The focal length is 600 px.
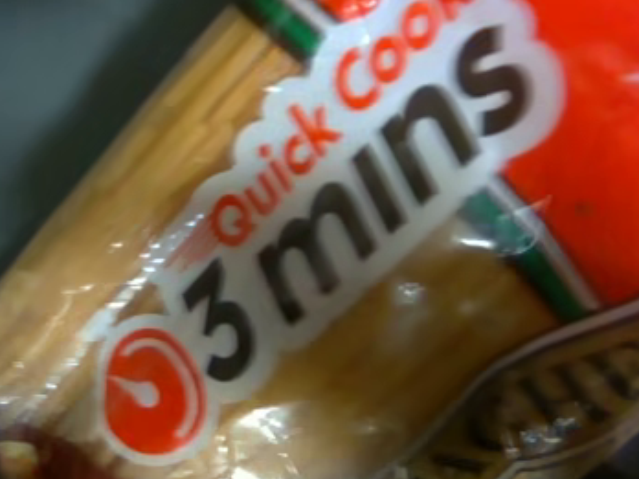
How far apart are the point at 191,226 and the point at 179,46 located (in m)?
0.032

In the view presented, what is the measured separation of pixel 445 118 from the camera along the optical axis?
71 mm

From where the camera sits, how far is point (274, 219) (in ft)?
0.237

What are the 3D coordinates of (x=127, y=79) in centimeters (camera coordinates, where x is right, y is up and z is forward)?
(-2.9, 2.4, 8.9)

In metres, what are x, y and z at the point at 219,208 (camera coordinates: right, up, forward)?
(-0.012, 0.004, 0.073)

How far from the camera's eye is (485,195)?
0.071 meters

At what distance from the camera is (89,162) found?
0.305 ft

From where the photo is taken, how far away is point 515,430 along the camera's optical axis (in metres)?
0.073

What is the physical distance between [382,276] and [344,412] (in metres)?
0.018

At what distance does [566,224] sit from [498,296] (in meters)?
0.011

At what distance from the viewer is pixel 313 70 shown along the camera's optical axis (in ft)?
0.235

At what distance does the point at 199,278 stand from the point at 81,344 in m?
0.019

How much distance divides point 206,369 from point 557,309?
42 millimetres

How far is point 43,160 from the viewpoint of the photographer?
0.300 ft

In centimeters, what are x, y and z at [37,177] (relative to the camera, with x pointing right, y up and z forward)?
(-4.5, 1.0, 9.2)

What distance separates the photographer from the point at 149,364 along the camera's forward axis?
75 millimetres

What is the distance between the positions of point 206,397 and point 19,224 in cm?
4.7

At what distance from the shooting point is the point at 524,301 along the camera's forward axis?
7.2cm
